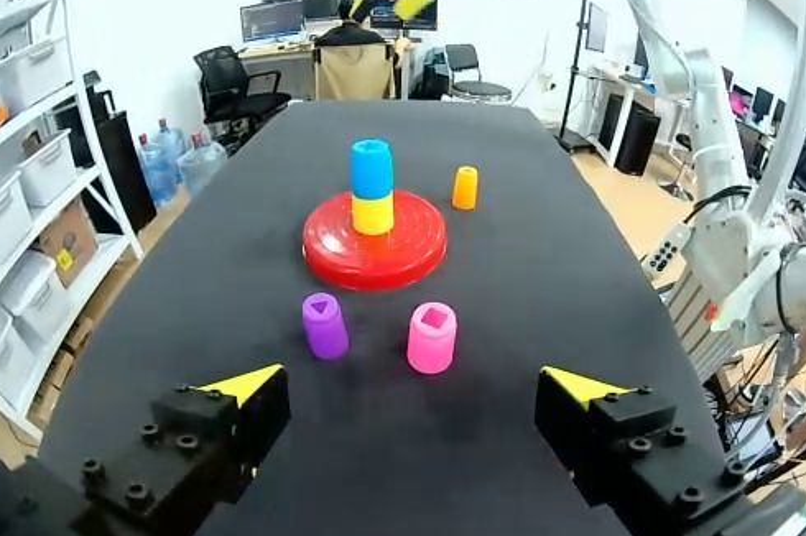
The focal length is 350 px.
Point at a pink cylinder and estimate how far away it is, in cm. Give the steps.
Location: (431, 339)
Edge pixels: (408, 338), (456, 338)
Apparent size = 456 - 408 = 48 px
Actual size ≈ 3.8 cm
Depth = focal length · actual size / apparent size = 350 · 3.8 / 48 = 27.7 cm
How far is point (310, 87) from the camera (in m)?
2.880
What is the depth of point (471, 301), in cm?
35.1
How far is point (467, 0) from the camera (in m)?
2.576
